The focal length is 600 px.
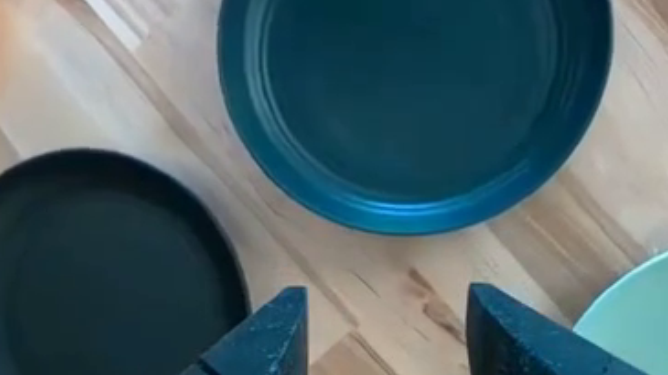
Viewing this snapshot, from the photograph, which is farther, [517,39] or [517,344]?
[517,39]

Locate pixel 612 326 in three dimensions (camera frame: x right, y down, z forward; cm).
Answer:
(14.0, 7.0, 29.6)

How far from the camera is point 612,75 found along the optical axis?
316mm

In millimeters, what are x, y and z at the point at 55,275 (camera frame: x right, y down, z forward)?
(-168, 53, 357)

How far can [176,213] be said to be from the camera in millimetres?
340

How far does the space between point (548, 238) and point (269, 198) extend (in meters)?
0.155

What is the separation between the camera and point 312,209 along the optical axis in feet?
1.004

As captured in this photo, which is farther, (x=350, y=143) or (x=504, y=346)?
(x=350, y=143)

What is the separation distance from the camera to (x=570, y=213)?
317 millimetres

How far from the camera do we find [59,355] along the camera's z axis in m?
0.355

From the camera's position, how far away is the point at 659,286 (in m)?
0.292

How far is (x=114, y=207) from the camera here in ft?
1.150

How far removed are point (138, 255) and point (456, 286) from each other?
7.28 inches

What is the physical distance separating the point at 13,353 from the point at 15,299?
34mm

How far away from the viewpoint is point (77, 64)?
14.28 inches

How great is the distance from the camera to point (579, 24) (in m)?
0.299

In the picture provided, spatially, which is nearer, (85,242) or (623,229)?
(623,229)

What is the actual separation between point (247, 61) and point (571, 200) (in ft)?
0.621

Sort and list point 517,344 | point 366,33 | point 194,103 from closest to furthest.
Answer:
point 517,344, point 366,33, point 194,103

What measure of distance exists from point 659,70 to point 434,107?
0.389 feet

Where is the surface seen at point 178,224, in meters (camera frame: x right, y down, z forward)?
(-0.089, 0.021, 0.342)

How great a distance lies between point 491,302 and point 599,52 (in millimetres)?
237

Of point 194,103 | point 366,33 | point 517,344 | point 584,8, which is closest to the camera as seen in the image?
point 517,344
